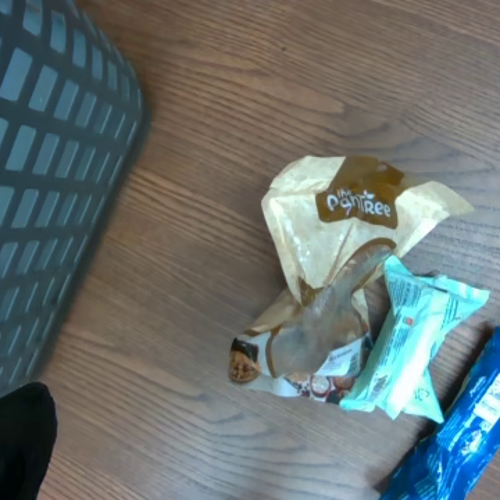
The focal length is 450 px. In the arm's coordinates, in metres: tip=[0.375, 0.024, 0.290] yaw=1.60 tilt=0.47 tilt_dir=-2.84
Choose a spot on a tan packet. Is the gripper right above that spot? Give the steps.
Tan packet: pixel (350, 213)
Going straight down, the gripper lands at: (328, 299)
Offset right in the image ≈ 0.015 m
Offset up in the image ≈ 0.060 m
Image right, in the arm's axes = (cos(yaw), sin(yaw)) = (cos(1.60), sin(1.60)) = (-0.029, 1.000)
Image up, in the arm's axes = (-sin(yaw), cos(yaw)) = (-1.000, -0.029)
Move = offset right * image right + offset up * image up = 0.015 * (-0.029, 1.000) + 0.060 * (-1.000, -0.029) = (-0.060, 0.013) m
Goal = tip + move = (0.375, 0.024) + (-0.060, 0.013) = (0.315, 0.037) m
Distance to move = sqrt((-0.060)^2 + 0.013^2) = 0.061 m
Lined up (within 0.02 m)? 0.061 >= 0.02, so no
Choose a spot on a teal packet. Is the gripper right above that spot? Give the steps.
Teal packet: pixel (434, 300)
Going straight down, the gripper lands at: (328, 299)
Offset right in the image ≈ 0.077 m
Offset up in the image ≈ -0.003 m
Image right, in the arm's axes = (cos(yaw), sin(yaw)) = (cos(1.60), sin(1.60)) = (-0.029, 1.000)
Image up, in the arm's axes = (-sin(yaw), cos(yaw)) = (-1.000, -0.029)
Move = offset right * image right + offset up * image up = 0.077 * (-0.029, 1.000) + (-0.003) * (-1.000, -0.029) = (0.001, 0.077) m
Goal = tip + move = (0.375, 0.024) + (0.001, 0.077) = (0.376, 0.101) m
Distance to move = sqrt(0.001^2 + 0.077^2) = 0.077 m
Lined up (within 0.02 m)? 0.077 >= 0.02, so no
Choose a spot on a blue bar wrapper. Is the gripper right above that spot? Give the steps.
Blue bar wrapper: pixel (443, 467)
Going straight down, the gripper lands at: (328, 299)
Offset right in the image ≈ 0.087 m
Offset up in the image ≈ -0.131 m
Image right, in the arm's axes = (cos(yaw), sin(yaw)) = (cos(1.60), sin(1.60)) = (-0.029, 1.000)
Image up, in the arm's axes = (-sin(yaw), cos(yaw)) = (-1.000, -0.029)
Move = offset right * image right + offset up * image up = 0.087 * (-0.029, 1.000) + (-0.131) * (-1.000, -0.029) = (0.128, 0.091) m
Goal = tip + move = (0.375, 0.024) + (0.128, 0.091) = (0.503, 0.115) m
Distance to move = sqrt(0.128^2 + 0.091^2) = 0.157 m
Lined up (within 0.02 m)? 0.157 >= 0.02, so no
